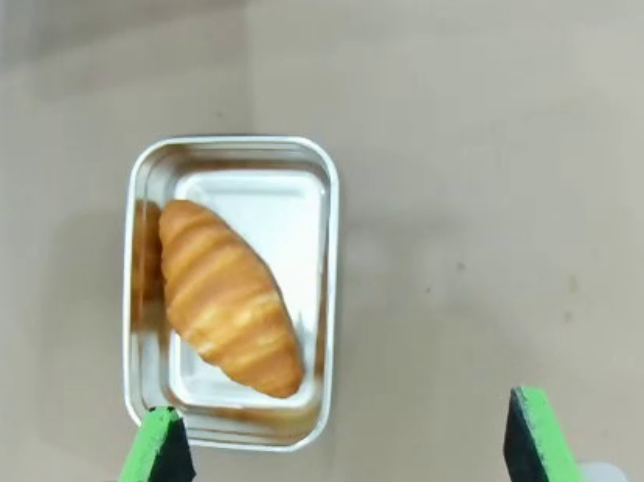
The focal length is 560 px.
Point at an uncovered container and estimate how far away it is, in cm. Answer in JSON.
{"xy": [272, 185], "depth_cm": 37.3}
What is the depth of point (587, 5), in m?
0.359
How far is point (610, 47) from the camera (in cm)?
35.9
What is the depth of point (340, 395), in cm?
37.9
